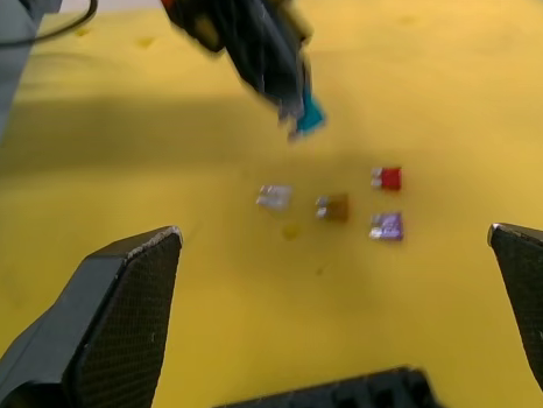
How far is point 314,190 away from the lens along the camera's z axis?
0.285 m

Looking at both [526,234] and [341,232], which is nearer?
[526,234]

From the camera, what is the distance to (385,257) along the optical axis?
0.819ft

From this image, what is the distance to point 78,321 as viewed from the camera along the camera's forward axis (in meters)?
0.066

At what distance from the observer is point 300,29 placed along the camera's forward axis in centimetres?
21.3

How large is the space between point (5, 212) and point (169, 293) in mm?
219

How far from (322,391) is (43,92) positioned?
11.99 inches

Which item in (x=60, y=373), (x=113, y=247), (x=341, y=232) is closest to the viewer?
(x=60, y=373)

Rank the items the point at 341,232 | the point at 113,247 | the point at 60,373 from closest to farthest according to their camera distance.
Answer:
the point at 60,373 → the point at 113,247 → the point at 341,232

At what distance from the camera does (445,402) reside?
0.193m

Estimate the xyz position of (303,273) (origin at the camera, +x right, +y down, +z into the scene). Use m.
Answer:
(0.017, 0.037, 0.243)

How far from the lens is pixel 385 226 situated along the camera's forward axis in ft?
0.865

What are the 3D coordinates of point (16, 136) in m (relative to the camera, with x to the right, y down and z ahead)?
(-0.173, -0.045, 0.321)

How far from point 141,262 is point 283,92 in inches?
5.71

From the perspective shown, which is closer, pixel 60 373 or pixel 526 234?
pixel 60 373

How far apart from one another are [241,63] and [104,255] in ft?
0.469

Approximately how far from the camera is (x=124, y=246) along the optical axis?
0.086 m

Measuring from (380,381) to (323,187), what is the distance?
136 millimetres

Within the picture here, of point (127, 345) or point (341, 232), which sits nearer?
point (127, 345)

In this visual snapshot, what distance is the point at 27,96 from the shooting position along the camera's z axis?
13.88 inches

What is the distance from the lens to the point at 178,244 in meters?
0.107

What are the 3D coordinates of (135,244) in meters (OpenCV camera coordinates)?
(-0.025, 0.008, 0.087)

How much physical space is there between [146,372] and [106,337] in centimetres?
1.7
